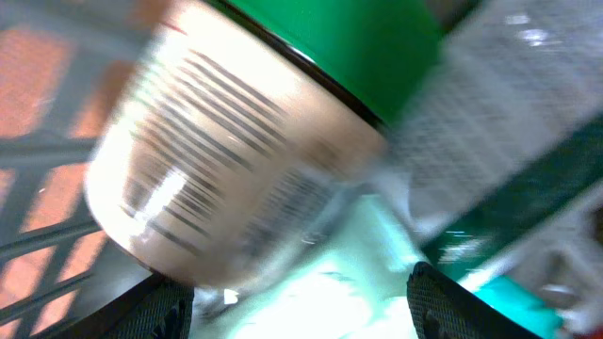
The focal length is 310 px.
The pale mint packet seen at column 366, row 254: how far in front of the fingers, along the direction the hand points (mm)? Number only.
=> 9
is the gripper right of the tan canister seen at column 217, row 161
Yes or no?
=> Yes
Camera-to-tan canister seen at column 217, row 161 range (mm)? Number only.
=> 69
